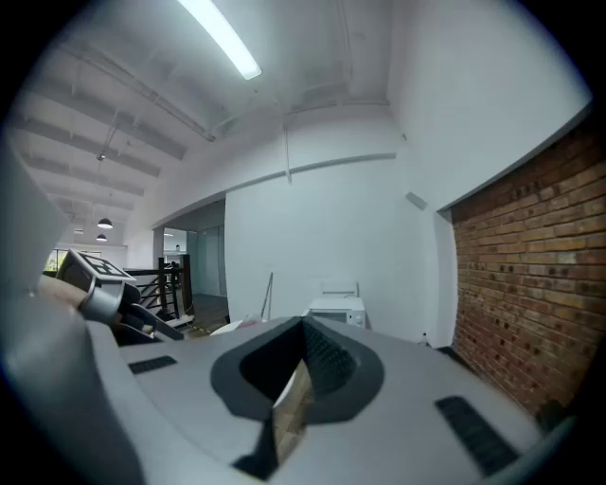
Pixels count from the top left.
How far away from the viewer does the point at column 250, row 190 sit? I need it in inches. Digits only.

69.4

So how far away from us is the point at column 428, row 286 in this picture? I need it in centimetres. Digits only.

108.8

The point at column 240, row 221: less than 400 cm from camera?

Yes

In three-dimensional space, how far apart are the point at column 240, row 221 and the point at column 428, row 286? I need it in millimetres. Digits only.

2242

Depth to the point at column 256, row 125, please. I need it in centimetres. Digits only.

178.5

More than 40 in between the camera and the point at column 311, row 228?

Yes

